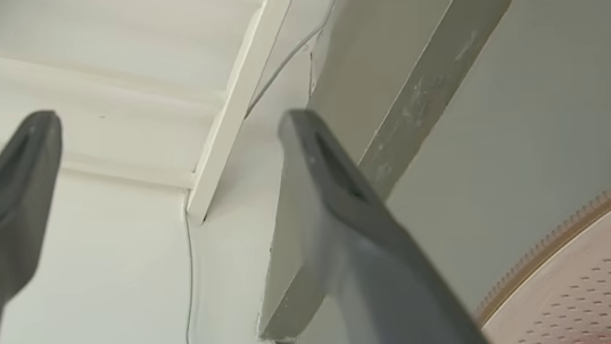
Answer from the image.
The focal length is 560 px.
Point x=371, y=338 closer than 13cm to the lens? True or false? true
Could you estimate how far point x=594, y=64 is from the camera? 63.6cm
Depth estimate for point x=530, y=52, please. 71.0cm
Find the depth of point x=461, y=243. 79.1cm
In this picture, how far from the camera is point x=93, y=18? 100.1cm
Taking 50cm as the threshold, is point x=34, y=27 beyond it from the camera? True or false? true
